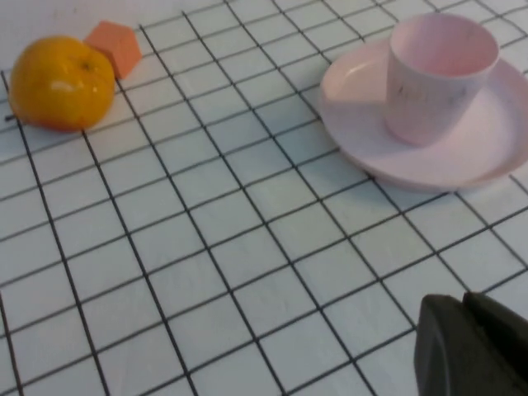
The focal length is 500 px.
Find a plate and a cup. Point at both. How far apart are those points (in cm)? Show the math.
Plate: at (487, 140), depth ≈ 42.1 cm
Cup: at (439, 78), depth ≈ 35.1 cm
Offset in the image plane ≈ 7.2 cm
Depth offset = 42.1 - 35.1 = 7.0 cm
Straight-line distance = √(offset in the image plane² + depth offset²) = √(7.2² + 7.0²) = 10.0 cm
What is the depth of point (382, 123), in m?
0.434
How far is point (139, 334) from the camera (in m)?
0.331
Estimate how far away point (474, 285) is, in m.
0.348
